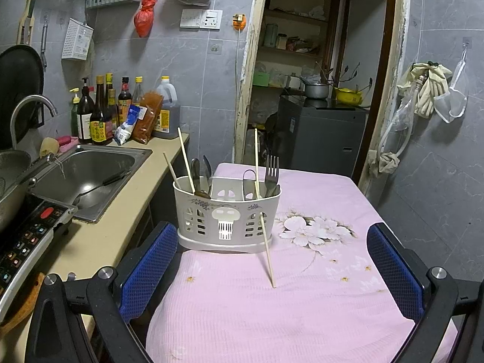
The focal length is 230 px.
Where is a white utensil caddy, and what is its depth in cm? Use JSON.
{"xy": [225, 222], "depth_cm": 37.0}
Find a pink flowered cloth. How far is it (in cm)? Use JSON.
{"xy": [331, 323], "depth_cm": 27.4}
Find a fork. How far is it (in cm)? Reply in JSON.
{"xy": [272, 180], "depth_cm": 40.9}
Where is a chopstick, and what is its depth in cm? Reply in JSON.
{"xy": [262, 220], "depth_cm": 38.6}
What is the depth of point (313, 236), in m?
0.48
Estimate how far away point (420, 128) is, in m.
0.94
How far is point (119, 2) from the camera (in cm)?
62.1
